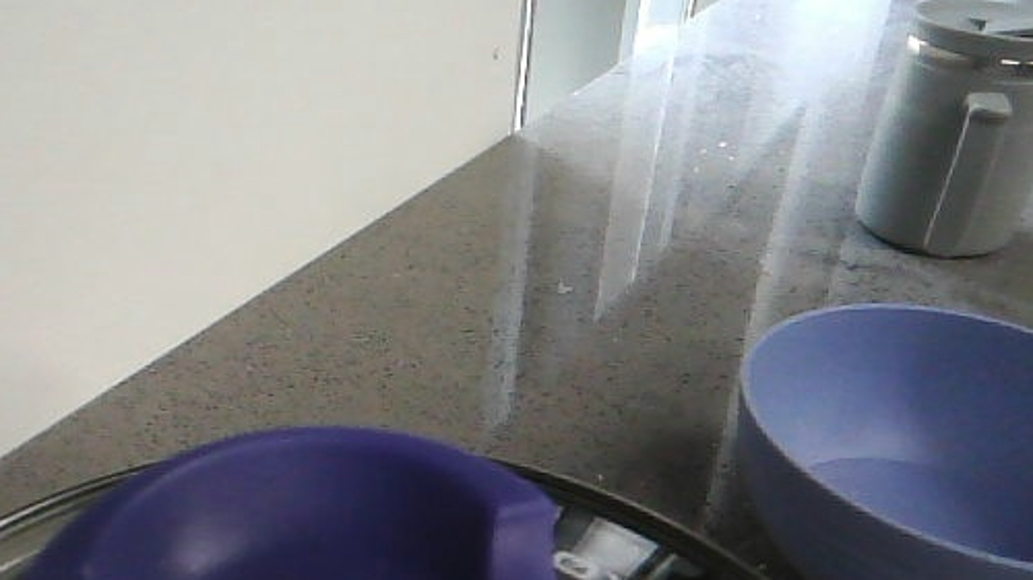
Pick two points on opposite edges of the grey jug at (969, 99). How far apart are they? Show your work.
Actual size ≈ 14.4 cm
Opposite edges: (929, 254), (995, 1)
Apparent size = sqrt((995 - 929)^2 + (254 - 1)^2) = 261 px
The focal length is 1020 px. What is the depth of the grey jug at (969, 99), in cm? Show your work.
Distance = focal length * actual size / apparent size = 1020 * 14.4 / 261 = 56.3 cm
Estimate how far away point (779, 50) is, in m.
0.912
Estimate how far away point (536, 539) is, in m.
0.105
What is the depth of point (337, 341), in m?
0.494
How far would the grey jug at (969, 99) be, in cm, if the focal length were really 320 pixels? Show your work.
Distance = focal length * actual size / apparent size = 320 * 14.4 / 261 = 17.7 cm
